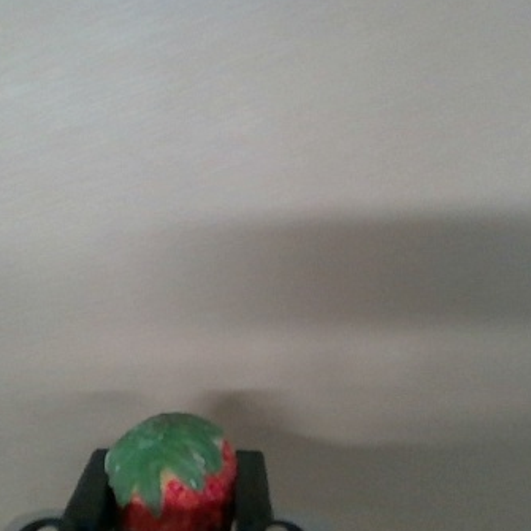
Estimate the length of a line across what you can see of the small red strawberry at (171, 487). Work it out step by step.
Physical span ≈ 2.6 cm
Opposite edges: (111, 487), (233, 487)
Apparent span = 233 − 111 = 122 px
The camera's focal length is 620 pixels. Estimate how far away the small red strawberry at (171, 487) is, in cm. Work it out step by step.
Depth = focal length × physical span / apparent span = 620 × 2.6 / 122 = 13.2 cm
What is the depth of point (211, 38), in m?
0.160
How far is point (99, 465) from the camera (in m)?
0.148
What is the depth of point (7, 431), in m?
0.185
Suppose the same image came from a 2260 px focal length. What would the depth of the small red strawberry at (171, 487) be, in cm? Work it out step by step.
Depth = focal length × physical span / apparent span = 2260 × 2.6 / 122 = 48.2 cm
